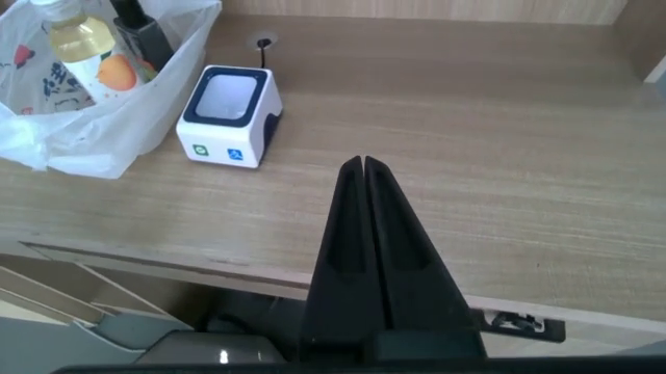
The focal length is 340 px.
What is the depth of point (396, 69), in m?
0.53
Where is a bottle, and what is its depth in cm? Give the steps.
Location: (96, 58)
Edge pixels: (62, 61), (107, 25)
Apparent span = √((107 - 62)² + (61 - 25)²) = 58 px
True span ≈ 6.3 cm
Distance from the camera = focal length × true span / apparent span = 340 × 6.3 / 58 = 36.9 cm
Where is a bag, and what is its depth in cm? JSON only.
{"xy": [70, 135], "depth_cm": 33.4}
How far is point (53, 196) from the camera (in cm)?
42.4
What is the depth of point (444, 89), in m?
0.50
